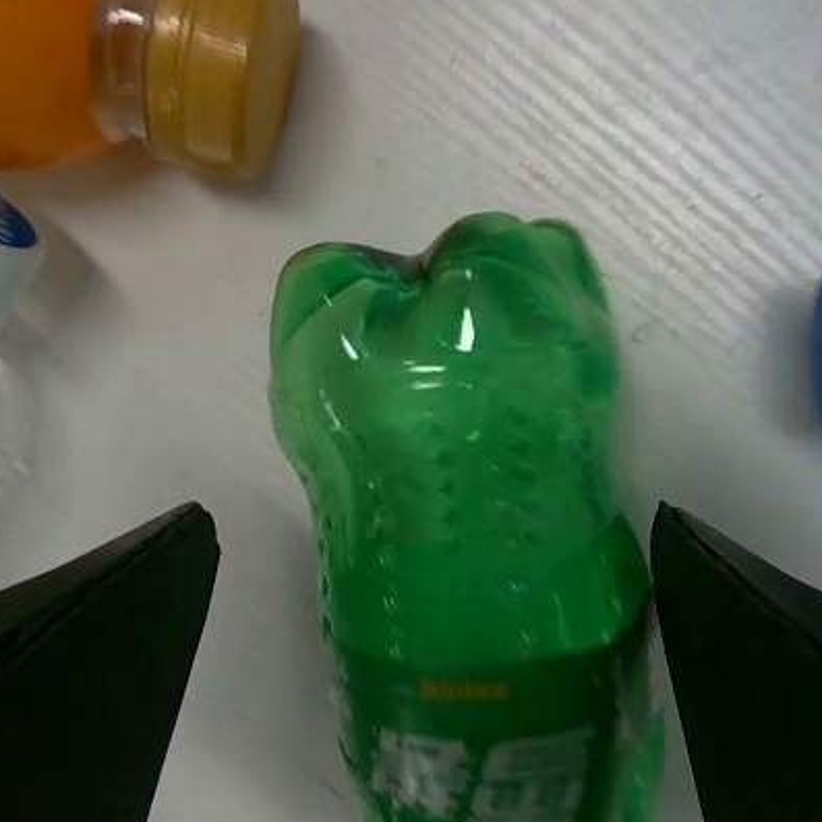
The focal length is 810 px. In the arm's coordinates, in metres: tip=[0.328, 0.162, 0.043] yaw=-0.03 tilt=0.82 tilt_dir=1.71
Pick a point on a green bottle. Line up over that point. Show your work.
Green bottle: at (446, 379)
Spot straight below the gripper: (432, 524)
Gap right in the picture ≈ 0.008 m
Gap up in the picture ≈ 0.027 m
Picture right, in the arm's axes = (cos(yaw), sin(yaw)) = (cos(-0.03), sin(-0.03)) = (1.000, -0.030)
Picture up, in the arm's axes = (-sin(yaw), cos(yaw)) = (0.030, 1.000)
Move = gap right × picture right + gap up × picture up = 0.008 × (1.000, -0.030) + 0.027 × (0.030, 1.000) = (0.009, 0.027) m
Goal = tip + move = (0.328, 0.162) + (0.009, 0.027) = (0.337, 0.189) m
Distance to move = √(0.009² + 0.027²) = 0.028 m
Lined up to begin with (within 0.02 m)? 0.028 ≥ 0.02, so no
